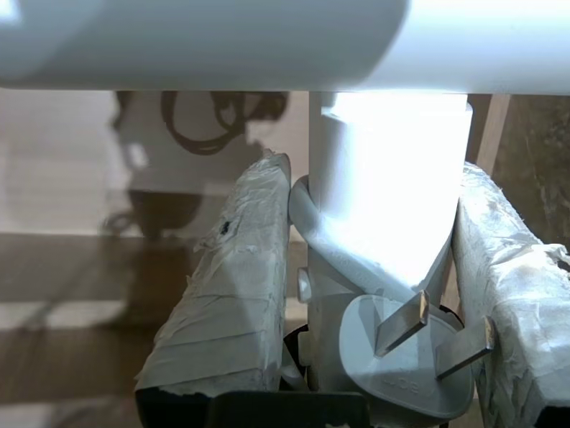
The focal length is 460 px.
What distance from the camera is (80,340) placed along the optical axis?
0.301 m

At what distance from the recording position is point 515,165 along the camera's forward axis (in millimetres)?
457

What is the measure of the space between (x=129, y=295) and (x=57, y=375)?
3.12 inches

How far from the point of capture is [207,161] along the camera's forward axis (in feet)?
1.317

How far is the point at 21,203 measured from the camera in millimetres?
370

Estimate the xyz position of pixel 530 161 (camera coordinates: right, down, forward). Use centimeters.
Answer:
(24.5, -5.2, 43.8)

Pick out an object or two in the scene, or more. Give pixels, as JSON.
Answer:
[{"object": "plug", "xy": [407, 355]}]

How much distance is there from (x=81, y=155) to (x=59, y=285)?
0.330 feet

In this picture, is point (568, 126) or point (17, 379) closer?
point (17, 379)

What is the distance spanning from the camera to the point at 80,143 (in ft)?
1.210

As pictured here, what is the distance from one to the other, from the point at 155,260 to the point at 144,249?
0.063 ft

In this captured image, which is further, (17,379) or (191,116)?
(191,116)

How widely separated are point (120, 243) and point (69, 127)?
10.0cm

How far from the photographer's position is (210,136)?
39.5cm

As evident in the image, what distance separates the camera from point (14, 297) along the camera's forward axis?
0.325 m

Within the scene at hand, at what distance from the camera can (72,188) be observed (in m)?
0.378

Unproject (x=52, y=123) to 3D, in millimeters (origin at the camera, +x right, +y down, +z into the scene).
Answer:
(-172, -68, 359)
